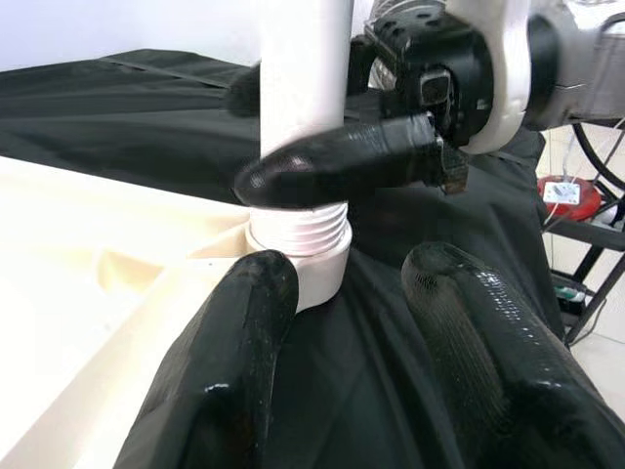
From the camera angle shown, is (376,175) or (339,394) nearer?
(376,175)

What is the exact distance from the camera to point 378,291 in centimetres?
24.4

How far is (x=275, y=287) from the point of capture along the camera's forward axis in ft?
0.263

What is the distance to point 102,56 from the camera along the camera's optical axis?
62.4cm

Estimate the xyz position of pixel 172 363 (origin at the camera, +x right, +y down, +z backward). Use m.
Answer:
(-0.022, 0.020, -0.062)

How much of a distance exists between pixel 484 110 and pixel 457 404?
4.57 inches

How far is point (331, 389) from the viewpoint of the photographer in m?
0.191

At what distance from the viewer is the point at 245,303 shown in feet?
0.229

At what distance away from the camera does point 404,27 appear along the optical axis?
150mm

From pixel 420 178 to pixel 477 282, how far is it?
77mm

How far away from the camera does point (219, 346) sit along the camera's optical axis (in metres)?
0.061

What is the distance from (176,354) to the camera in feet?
0.207

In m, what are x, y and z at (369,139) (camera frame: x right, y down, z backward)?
(0.018, -0.031, -0.129)

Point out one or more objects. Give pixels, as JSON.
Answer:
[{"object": "corner socket", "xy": [318, 274]}]

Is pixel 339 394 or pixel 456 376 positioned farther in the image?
pixel 339 394

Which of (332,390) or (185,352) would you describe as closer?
(185,352)

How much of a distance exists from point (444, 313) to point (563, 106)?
132 mm

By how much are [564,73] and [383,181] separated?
0.085m
